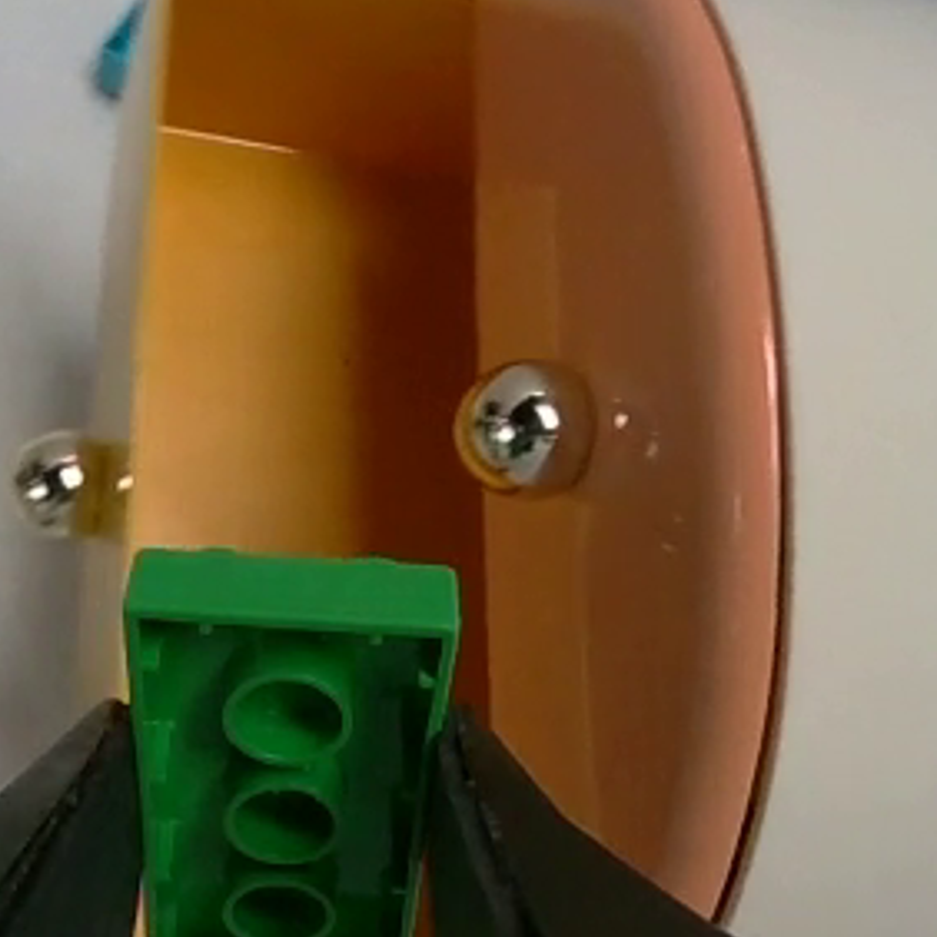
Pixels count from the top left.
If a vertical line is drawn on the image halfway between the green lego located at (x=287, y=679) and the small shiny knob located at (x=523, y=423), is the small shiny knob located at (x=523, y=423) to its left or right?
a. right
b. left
a. right
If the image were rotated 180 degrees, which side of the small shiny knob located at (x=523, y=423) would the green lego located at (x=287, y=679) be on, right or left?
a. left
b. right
b. right
